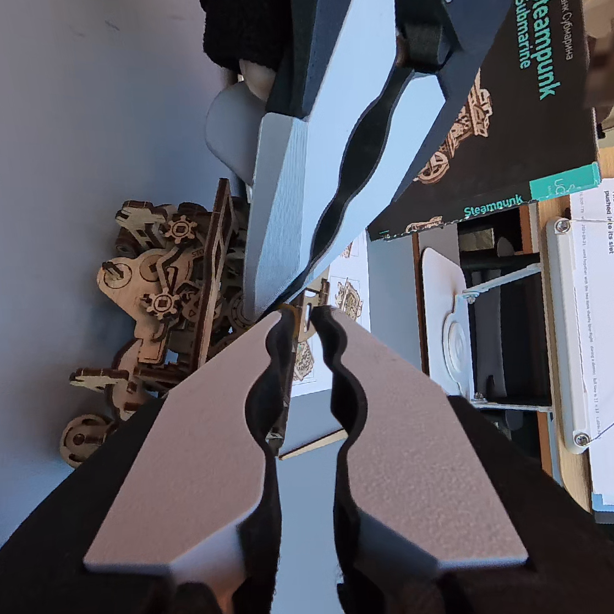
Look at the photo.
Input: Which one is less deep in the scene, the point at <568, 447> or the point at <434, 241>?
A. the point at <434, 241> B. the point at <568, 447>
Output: B
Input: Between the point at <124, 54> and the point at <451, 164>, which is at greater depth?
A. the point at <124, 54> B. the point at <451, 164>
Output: B
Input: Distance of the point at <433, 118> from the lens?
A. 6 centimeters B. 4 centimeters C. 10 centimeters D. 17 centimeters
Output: D
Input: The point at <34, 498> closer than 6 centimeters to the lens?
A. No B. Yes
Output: A
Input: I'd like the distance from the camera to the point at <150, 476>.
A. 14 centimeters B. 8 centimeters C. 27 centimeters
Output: B
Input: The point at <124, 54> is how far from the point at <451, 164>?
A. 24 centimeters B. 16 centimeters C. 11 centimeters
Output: A
